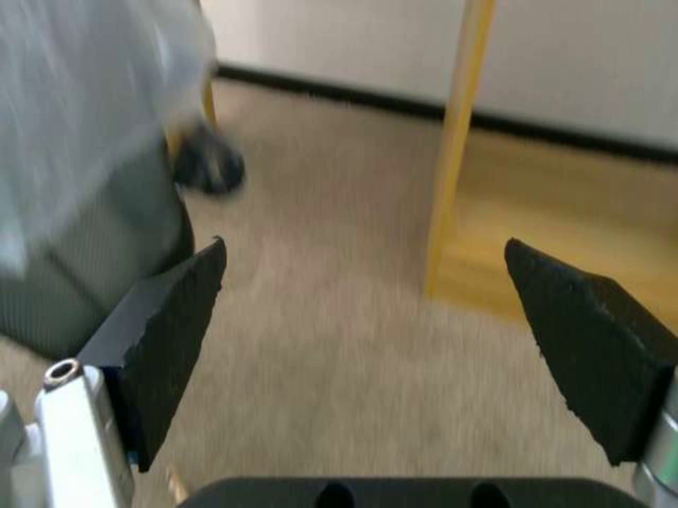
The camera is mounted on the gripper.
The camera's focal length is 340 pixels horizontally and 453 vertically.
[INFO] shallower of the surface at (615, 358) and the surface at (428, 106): surface at (615, 358)
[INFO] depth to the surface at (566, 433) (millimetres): 458
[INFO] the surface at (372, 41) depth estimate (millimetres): 1130
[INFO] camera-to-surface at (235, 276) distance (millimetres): 621
